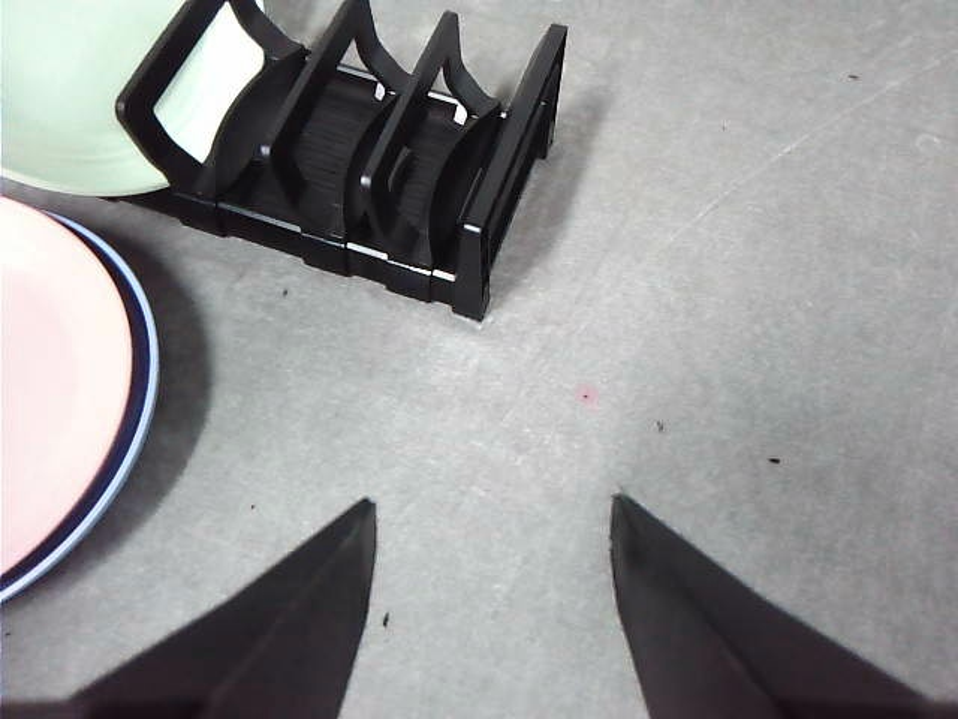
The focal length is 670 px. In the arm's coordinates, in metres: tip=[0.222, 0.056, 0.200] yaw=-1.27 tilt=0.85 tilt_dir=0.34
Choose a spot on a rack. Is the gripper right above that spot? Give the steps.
Rack: pixel (376, 167)
Going straight down, the gripper lands at: (506, 626)
Gap right in the image ≈ -0.052 m
Gap up in the image ≈ 0.164 m
Image right, in the arm's axes = (cos(yaw), sin(yaw)) = (cos(-1.27), sin(-1.27)) = (0.296, -0.955)
Image up, in the arm's axes = (-sin(yaw), cos(yaw)) = (0.955, 0.296)
Move = gap right · image right + gap up · image up = -0.052 · (0.296, -0.955) + 0.164 · (0.955, 0.296) = (0.141, 0.098) m
Goal = tip + move = (0.222, 0.056) + (0.141, 0.098) = (0.363, 0.154) m
Length of the move = √(0.141² + 0.098²) = 0.172 m
Lined up (within 0.02 m)? 0.172 ≥ 0.02, so no
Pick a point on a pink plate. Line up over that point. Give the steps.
Pink plate: pixel (53, 390)
Going straight down, the gripper lands at: (506, 626)
Gap right in the image ≈ -0.212 m
Gap up in the image ≈ 0.100 m
Image right, in the arm's axes = (cos(yaw), sin(yaw)) = (cos(-1.27), sin(-1.27)) = (0.296, -0.955)
Image up, in the arm's axes = (-sin(yaw), cos(yaw)) = (0.955, 0.296)
Move = gap right · image right + gap up · image up = -0.212 · (0.296, -0.955) + 0.100 · (0.955, 0.296) = (0.033, 0.232) m
Goal = tip + move = (0.222, 0.056) + (0.033, 0.232) = (0.255, 0.288) m
Length of the move = √(0.033² + 0.232²) = 0.234 m
Lined up to begin with (within 0.02 m)? 0.234 ≥ 0.02, so no
